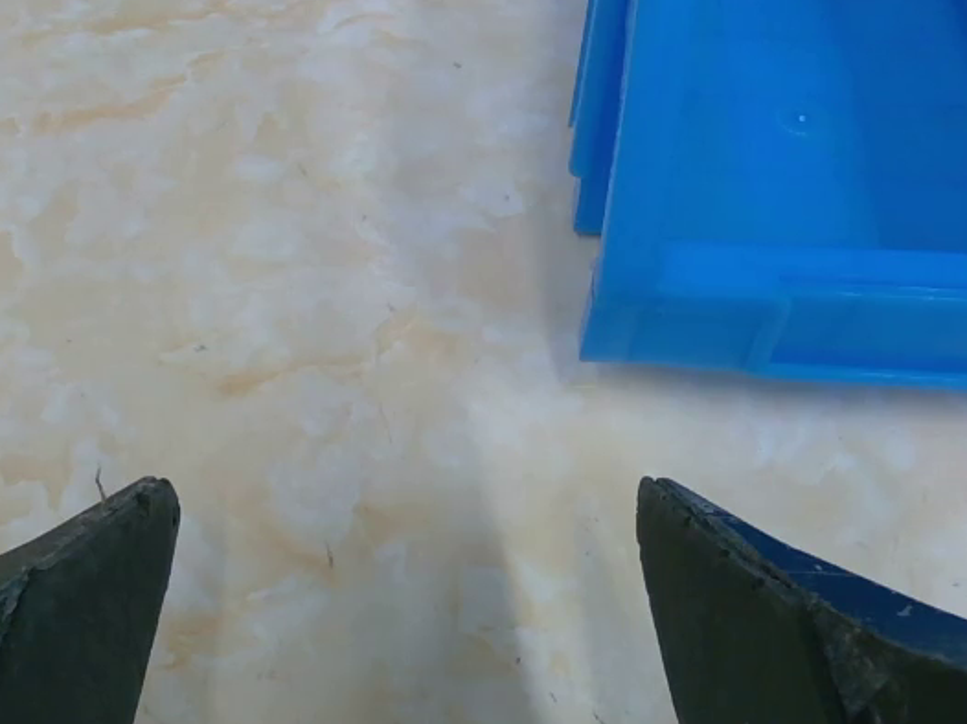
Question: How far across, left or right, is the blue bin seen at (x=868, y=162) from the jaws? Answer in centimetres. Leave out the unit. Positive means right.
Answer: 14.9

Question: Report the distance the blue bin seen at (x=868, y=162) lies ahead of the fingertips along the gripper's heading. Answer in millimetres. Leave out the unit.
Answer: 139

